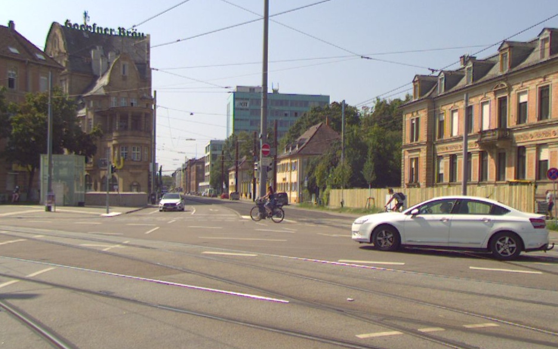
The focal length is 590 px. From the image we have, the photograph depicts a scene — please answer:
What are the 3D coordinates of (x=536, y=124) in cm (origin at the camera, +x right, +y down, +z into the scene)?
(1921, -355, 4586)

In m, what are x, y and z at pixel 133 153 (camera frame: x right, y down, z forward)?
(-19.44, -2.65, 78.39)

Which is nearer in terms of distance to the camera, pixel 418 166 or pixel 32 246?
pixel 32 246

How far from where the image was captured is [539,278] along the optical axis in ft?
34.6

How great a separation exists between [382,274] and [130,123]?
7103 cm

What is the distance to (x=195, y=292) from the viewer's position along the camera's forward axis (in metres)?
8.30

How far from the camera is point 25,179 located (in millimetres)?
66062

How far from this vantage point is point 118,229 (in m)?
21.0

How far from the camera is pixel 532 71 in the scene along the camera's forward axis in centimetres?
4667

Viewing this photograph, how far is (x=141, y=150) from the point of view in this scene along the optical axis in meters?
78.6

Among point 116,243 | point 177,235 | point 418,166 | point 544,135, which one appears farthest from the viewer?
point 418,166

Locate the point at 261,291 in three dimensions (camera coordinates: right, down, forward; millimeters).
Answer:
(-259, 1653, 8640)

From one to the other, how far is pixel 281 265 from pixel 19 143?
170 feet

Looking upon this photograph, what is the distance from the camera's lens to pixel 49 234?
18388 millimetres

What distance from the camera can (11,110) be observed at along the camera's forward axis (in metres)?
58.5

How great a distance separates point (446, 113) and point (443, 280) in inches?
2051

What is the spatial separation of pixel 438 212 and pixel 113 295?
9.07 meters

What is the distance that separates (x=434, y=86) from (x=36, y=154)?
41300mm

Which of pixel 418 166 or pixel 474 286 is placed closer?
pixel 474 286

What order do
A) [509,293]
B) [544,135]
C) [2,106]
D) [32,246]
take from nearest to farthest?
[509,293] → [32,246] → [544,135] → [2,106]

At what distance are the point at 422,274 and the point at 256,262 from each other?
10.8 feet

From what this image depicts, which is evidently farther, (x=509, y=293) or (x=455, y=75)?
(x=455, y=75)

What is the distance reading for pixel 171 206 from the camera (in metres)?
45.6
